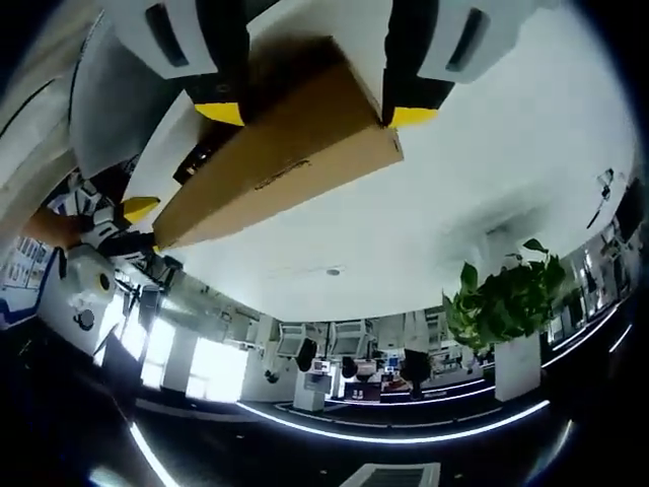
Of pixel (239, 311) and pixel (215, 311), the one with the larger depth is pixel (239, 311).
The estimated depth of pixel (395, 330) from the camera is 2.6 metres.
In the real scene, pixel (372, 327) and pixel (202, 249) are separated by 2.7 metres, point to point.
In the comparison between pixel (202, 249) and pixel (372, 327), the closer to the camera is pixel (202, 249).
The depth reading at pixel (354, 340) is 2.4 metres.
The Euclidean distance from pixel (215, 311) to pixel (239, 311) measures 1.9 metres.
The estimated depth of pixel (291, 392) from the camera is 4.8 metres.
